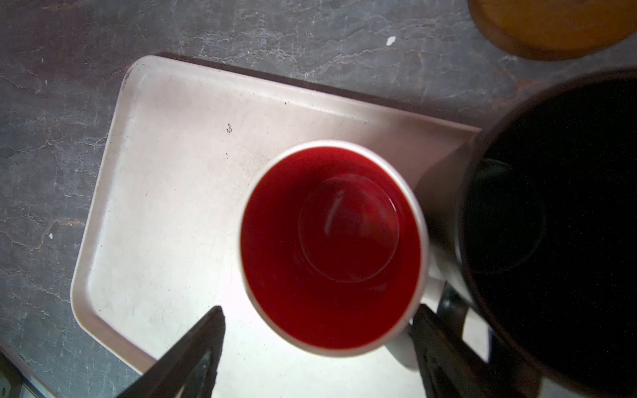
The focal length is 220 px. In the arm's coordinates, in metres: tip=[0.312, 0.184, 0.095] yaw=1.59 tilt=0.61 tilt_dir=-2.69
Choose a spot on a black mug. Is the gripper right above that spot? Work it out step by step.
Black mug: at (527, 201)
Where the gripper would land: (345, 274)
Offset right in the picture ≈ 0.112 m
Offset up in the picture ≈ 0.052 m
Picture right, in the arm's axes = (cos(yaw), sin(yaw)) = (cos(1.59), sin(1.59)) = (-0.019, 1.000)
Picture up, in the arm's axes = (-sin(yaw), cos(yaw)) = (-1.000, -0.019)
Move = offset right × picture right + offset up × picture up = 0.112 × (-0.019, 1.000) + 0.052 × (-1.000, -0.019) = (-0.054, 0.111) m
Target = tip + move = (0.312, 0.184) + (-0.054, 0.111) = (0.258, 0.295) m
Distance to move = √((-0.054)² + 0.111²) = 0.123 m
Lined up (within 0.02 m)? 0.123 ≥ 0.02, so no
